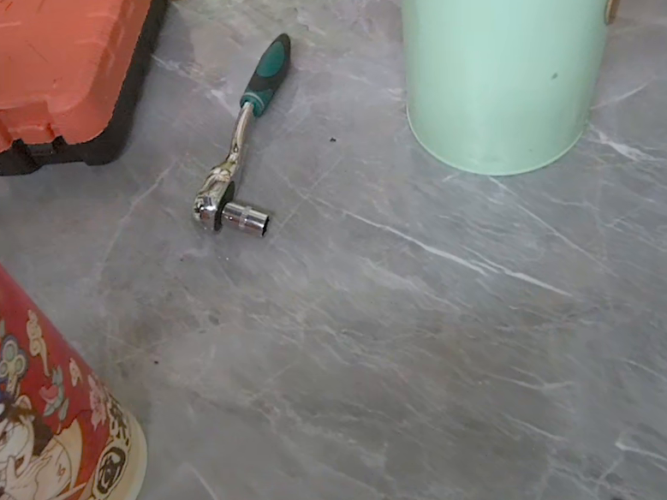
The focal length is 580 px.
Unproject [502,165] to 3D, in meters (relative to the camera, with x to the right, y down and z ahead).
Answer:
(0.092, -0.044, 0.317)

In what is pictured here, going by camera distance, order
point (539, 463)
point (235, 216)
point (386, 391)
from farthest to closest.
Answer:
point (235, 216)
point (386, 391)
point (539, 463)

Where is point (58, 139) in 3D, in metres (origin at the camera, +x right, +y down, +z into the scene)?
(-0.172, -0.065, 0.354)

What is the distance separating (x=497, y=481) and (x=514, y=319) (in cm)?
7.0

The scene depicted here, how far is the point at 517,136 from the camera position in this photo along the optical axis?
30.1 cm

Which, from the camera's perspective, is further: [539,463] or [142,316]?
[142,316]

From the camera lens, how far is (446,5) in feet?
0.833

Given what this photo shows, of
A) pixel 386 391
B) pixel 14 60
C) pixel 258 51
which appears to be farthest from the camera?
pixel 258 51

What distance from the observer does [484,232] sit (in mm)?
306

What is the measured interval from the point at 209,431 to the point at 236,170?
0.447 ft

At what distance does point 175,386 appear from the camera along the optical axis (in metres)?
0.285

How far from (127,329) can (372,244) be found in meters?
0.138

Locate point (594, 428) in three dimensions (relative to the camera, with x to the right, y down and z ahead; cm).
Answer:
(10.9, 6.9, 24.9)

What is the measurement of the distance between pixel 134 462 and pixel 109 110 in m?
0.199

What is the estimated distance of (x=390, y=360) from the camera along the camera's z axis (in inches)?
10.90

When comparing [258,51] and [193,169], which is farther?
[258,51]

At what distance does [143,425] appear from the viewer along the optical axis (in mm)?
277

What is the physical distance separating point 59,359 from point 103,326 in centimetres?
11.4

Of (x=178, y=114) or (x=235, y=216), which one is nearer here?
(x=235, y=216)

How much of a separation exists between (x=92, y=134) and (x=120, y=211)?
0.046 meters

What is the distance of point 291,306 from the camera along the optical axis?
299 mm

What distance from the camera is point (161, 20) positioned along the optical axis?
44.6cm

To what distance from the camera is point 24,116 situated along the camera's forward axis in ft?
1.109
